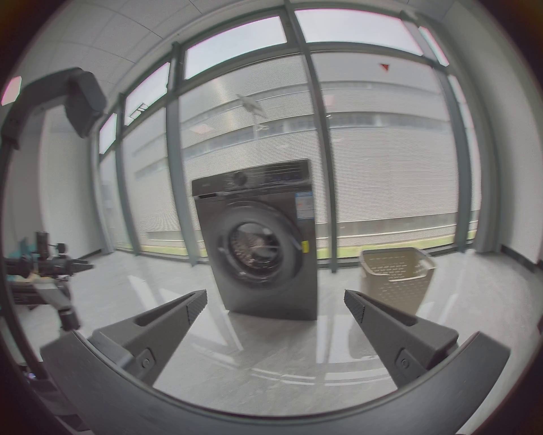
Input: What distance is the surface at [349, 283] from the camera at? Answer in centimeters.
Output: roughly 94.3 centimeters
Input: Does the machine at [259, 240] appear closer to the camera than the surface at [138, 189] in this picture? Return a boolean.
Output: true
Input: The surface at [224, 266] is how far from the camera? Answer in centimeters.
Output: roughly 73.2 centimeters
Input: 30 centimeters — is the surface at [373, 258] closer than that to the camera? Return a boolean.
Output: false
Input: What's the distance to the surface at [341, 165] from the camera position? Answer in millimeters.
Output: roughly 1026 millimeters
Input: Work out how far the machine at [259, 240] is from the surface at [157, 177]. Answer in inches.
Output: roughly 66.5 inches
